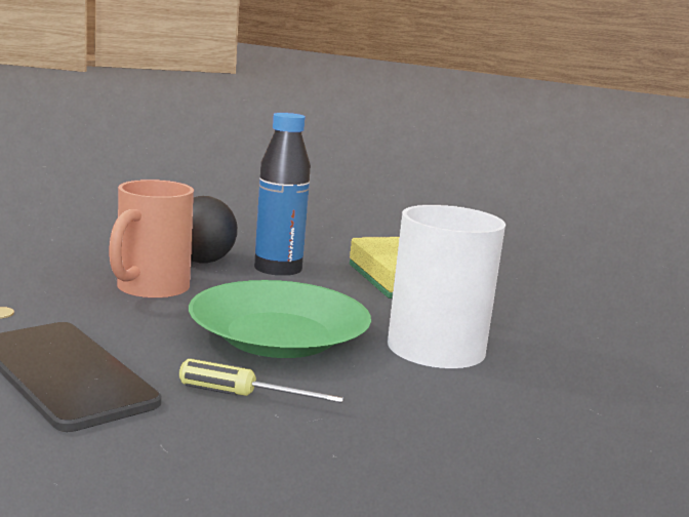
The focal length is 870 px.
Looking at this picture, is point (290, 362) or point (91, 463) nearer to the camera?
point (91, 463)

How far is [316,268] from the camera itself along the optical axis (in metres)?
0.881

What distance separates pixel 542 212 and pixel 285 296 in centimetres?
56.6

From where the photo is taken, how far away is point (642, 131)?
6.975 ft

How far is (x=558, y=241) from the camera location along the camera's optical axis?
1.068m

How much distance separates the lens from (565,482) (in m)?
0.529

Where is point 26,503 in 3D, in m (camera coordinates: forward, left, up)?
(0.455, 0.169, -0.129)

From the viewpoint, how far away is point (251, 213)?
3.482 ft

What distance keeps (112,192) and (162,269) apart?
15.11 inches

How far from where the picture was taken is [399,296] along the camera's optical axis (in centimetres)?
68.2

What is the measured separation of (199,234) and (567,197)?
68.9 centimetres

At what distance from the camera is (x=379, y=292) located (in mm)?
827

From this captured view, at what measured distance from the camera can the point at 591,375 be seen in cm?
68.7

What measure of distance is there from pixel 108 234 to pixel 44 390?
38.8 centimetres

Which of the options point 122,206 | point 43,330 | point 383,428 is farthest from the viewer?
point 122,206

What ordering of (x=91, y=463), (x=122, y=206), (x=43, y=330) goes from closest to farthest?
1. (x=91, y=463)
2. (x=43, y=330)
3. (x=122, y=206)

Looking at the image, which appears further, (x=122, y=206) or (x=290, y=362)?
(x=122, y=206)

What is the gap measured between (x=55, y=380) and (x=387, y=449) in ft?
0.737

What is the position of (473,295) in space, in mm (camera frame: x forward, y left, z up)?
(661, -97, -28)

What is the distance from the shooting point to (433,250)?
2.133 feet

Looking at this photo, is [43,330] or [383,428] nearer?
[383,428]

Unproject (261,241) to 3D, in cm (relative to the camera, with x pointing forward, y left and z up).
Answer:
(84.5, 8.1, 1.6)

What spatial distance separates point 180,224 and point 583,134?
4.698 feet
